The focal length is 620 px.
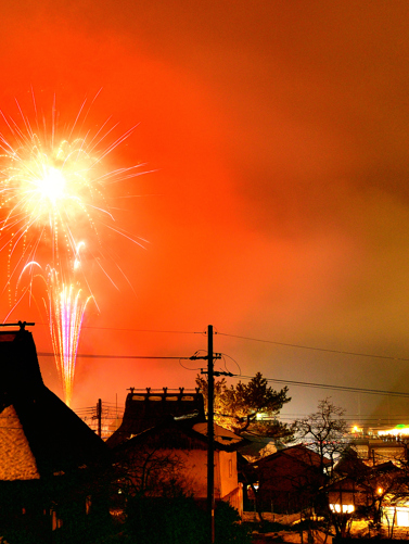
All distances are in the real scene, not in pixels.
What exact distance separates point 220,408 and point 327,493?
26230 mm

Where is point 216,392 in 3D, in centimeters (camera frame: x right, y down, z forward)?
(126, 1294, 6499)

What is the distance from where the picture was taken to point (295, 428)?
6517cm

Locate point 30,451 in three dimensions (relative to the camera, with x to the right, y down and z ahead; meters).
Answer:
(-7.08, 7.34, 23.85)

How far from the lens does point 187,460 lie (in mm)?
36638

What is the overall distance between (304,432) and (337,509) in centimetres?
2530

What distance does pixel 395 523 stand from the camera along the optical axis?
39.8m

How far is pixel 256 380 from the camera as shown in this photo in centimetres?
6436

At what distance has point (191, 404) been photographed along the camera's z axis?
5195 centimetres

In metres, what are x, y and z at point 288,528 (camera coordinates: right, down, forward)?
(5.10, 15.56, 36.43)

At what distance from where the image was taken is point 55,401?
31116 millimetres

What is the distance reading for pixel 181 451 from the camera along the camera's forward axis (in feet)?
121

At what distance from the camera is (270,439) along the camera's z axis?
6589 cm

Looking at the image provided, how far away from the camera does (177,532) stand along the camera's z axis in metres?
26.7
